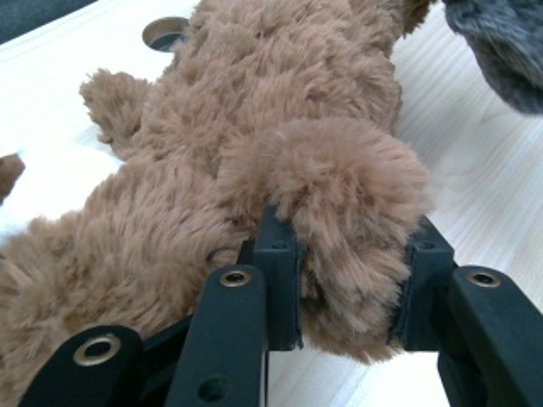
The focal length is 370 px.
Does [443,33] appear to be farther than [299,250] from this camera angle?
Yes

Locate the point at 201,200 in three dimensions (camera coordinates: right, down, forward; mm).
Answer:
(-23, -1, 124)

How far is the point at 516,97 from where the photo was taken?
197mm

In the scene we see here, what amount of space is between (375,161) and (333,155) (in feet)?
0.04

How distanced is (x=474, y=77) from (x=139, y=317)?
338 mm

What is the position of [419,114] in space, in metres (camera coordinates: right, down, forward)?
(0.122, -0.073, 0.292)

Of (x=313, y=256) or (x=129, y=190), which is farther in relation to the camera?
(x=129, y=190)

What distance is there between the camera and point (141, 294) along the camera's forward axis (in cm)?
10.4

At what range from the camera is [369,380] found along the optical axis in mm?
194

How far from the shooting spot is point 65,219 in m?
0.12

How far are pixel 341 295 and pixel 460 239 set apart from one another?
0.624 ft

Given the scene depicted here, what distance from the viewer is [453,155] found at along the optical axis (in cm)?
27.1

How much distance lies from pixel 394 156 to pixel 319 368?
14.6cm

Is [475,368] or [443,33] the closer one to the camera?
[475,368]

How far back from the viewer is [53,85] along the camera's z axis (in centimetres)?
30.4

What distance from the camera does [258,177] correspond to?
0.11 m

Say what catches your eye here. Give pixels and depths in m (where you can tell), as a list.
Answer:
- cloth (525, 51): 0.164 m
- toy (285, 94)

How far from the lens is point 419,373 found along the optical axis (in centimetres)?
19.6
